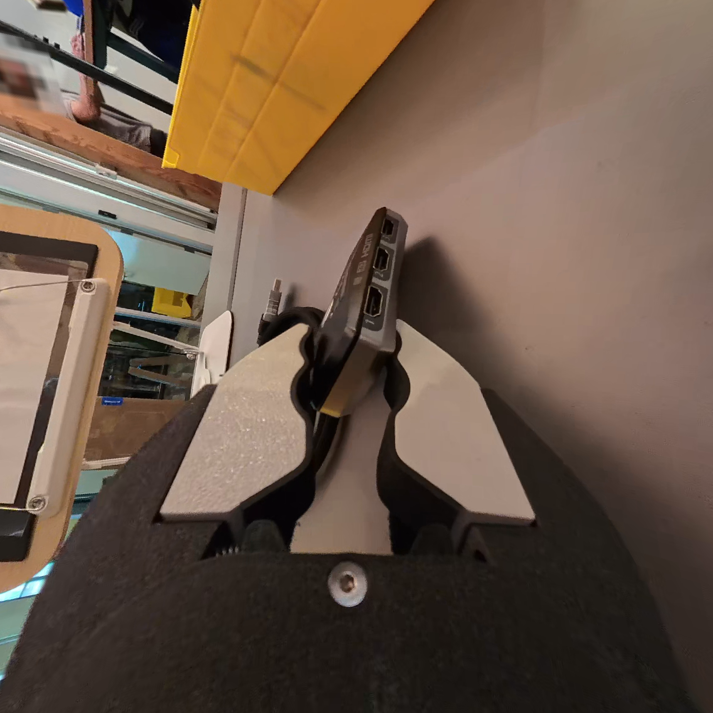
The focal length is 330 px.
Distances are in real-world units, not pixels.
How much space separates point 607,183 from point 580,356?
5.3 centimetres

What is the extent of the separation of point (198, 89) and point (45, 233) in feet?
0.741

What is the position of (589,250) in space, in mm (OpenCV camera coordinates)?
(70, -32, 101)

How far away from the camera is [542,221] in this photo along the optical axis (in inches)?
4.49

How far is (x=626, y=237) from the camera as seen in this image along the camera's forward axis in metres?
0.094

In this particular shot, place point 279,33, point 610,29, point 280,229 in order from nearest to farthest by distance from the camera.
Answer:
point 610,29, point 279,33, point 280,229

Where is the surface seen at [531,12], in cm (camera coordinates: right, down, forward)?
(6.9, -13.6, 12.9)

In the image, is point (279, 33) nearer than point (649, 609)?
No

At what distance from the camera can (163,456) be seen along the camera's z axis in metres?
0.073

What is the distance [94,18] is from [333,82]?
2421 mm

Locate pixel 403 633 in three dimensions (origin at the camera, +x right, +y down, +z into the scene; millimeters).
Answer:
(6, 37, 46)

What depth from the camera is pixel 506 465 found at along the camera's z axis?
7.3 centimetres

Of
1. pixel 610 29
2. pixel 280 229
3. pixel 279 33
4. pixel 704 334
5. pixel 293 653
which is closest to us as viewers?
pixel 293 653

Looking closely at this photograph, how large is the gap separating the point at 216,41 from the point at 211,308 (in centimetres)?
37.4

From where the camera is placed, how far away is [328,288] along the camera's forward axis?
22.8 centimetres

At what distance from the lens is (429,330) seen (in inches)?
5.86

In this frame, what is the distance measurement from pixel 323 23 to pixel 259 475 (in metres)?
0.243

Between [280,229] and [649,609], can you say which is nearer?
[649,609]

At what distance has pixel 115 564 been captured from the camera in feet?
0.181

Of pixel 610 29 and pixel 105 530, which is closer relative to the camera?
pixel 105 530

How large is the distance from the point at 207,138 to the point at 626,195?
29.7 centimetres

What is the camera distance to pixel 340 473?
185mm

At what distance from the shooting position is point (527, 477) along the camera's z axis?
0.071m
